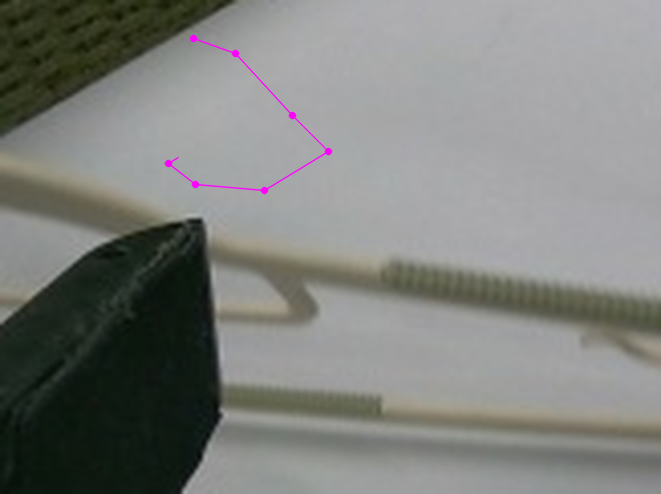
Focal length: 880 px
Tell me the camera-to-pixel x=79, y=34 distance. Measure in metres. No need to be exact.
About 0.48 metres from the camera.
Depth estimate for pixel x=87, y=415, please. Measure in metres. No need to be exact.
Somewhere near 0.08 metres.
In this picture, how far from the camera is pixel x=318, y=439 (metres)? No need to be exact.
I'd estimate 0.27 metres.
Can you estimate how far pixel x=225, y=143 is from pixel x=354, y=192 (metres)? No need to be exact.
Close to 0.08 metres.
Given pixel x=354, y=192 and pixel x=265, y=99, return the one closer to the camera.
Should be pixel x=354, y=192.
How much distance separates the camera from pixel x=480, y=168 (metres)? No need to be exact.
Roughly 0.34 metres.
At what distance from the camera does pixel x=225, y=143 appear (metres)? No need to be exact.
Its depth is about 0.41 metres.
